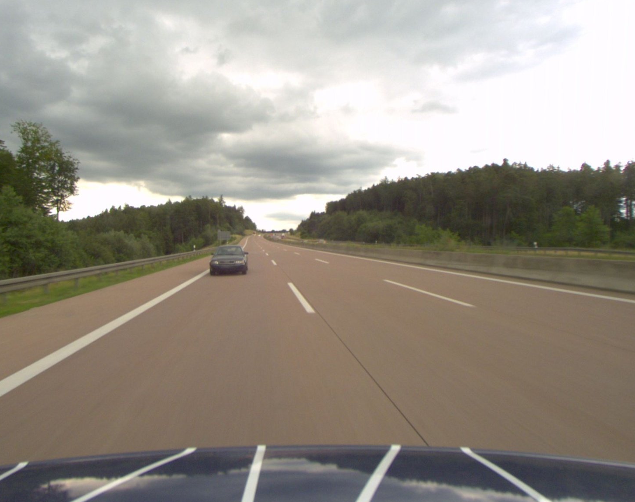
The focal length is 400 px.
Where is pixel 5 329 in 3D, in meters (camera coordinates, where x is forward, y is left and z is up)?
(7.32, 6.43, -1.61)

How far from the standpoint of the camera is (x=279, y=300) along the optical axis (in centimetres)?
1094

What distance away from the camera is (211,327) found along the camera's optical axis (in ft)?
24.8

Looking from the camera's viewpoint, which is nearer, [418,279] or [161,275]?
[418,279]

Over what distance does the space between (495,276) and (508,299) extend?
19.6ft

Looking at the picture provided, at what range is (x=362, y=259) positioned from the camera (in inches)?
1205

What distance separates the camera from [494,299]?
1108 centimetres

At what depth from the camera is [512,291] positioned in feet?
41.8

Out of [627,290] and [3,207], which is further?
[3,207]

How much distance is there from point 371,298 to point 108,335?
695 centimetres

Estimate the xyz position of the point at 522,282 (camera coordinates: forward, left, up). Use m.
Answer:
(15.13, -7.00, -1.08)

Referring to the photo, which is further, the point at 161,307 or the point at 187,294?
the point at 187,294

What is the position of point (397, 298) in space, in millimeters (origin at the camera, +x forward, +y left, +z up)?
(11138, -2037, -1274)

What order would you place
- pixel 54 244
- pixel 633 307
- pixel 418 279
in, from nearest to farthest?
pixel 633 307
pixel 418 279
pixel 54 244

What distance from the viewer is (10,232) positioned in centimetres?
4678

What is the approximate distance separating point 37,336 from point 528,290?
1295 cm

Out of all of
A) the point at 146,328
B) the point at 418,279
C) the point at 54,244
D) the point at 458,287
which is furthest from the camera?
the point at 54,244

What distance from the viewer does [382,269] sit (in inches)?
831

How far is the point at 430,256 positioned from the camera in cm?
2289

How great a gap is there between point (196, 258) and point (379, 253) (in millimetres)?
16404

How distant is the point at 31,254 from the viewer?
4910 centimetres

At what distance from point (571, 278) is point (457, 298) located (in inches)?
165

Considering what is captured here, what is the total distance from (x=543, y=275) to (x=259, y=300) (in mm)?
9578
